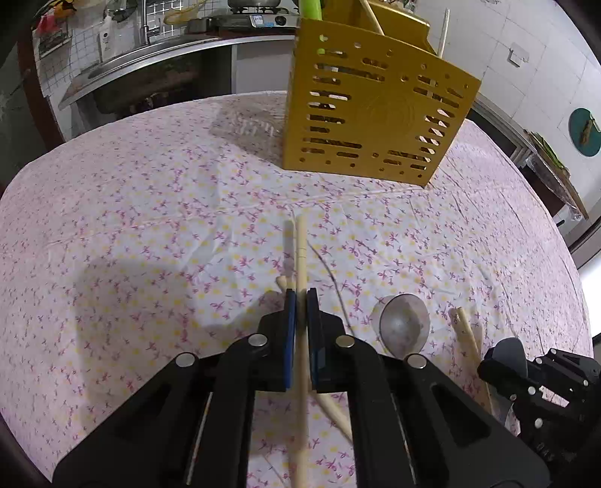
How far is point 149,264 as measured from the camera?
0.13m

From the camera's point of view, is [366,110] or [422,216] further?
[422,216]

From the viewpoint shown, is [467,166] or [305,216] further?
[467,166]

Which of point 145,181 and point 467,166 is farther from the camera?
point 467,166

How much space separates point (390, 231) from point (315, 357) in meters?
0.13

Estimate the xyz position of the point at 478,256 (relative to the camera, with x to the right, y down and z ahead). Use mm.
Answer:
(171, 17, 174)

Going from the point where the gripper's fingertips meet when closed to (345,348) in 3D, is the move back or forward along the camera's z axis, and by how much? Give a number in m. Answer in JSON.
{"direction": "back", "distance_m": 0.057}

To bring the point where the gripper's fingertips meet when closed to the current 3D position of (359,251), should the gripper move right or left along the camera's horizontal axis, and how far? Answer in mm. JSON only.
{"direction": "right", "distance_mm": 42}

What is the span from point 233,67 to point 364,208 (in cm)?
83.5

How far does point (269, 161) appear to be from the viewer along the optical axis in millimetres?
198

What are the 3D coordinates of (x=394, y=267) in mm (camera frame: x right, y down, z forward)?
(68, 20, 157)

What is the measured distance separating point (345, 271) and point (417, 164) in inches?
5.17

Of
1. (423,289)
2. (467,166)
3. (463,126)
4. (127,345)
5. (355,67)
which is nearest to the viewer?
(127,345)

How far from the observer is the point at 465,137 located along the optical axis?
32.8 cm

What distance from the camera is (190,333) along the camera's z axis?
0.374ft

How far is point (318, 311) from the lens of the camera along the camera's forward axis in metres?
0.10

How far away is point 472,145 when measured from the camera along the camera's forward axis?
31.7 cm

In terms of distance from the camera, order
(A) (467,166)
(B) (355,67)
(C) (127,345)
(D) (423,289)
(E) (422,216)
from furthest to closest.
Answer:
(A) (467,166) → (E) (422,216) → (D) (423,289) → (B) (355,67) → (C) (127,345)

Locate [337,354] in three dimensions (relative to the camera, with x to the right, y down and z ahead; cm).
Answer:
(1.3, 4.1, 7.5)

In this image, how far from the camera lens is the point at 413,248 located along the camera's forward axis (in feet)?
0.55

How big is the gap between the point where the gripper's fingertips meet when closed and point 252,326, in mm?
31

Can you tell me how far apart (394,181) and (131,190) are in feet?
0.81

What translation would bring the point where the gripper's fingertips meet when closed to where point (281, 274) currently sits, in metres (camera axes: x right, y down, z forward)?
(-0.011, -0.013, 0.011)

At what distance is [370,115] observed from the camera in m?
0.15

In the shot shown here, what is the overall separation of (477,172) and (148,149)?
1.402 ft

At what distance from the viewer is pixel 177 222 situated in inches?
5.90

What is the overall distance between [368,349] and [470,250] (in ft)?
0.57
